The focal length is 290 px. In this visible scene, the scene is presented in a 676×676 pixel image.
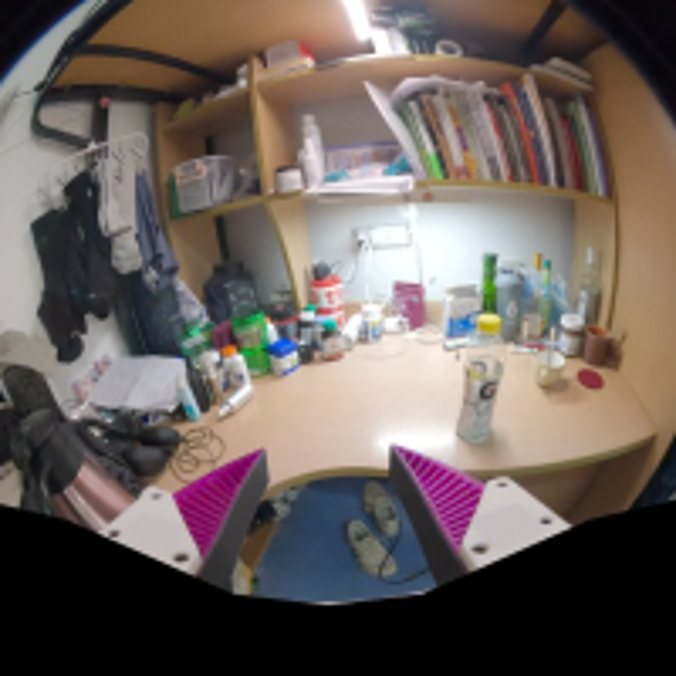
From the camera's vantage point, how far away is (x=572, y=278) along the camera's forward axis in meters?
0.887

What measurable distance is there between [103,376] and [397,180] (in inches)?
35.24

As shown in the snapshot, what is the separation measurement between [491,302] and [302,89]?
0.895 meters

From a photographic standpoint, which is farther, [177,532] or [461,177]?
[461,177]

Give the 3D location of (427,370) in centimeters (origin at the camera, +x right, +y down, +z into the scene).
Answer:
(23.5, 8.4, 74.9)

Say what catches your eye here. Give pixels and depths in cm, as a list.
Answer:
- wooden worktop (373, 417): 60.5 cm
- pale cup (478, 397): 46.0 cm

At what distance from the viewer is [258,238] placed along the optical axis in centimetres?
111.1

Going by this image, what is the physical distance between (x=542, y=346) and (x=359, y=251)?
734mm

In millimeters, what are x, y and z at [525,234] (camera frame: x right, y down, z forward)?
(716, -389, 902)

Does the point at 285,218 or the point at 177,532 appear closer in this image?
the point at 177,532

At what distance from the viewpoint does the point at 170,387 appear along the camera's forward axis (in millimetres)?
588

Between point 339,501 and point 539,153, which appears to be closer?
point 539,153

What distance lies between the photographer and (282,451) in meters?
0.535

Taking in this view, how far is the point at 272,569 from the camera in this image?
0.894 metres

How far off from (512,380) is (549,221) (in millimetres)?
702

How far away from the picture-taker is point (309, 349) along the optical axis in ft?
2.802

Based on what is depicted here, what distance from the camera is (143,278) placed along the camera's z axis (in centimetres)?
69.7

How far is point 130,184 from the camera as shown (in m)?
0.560
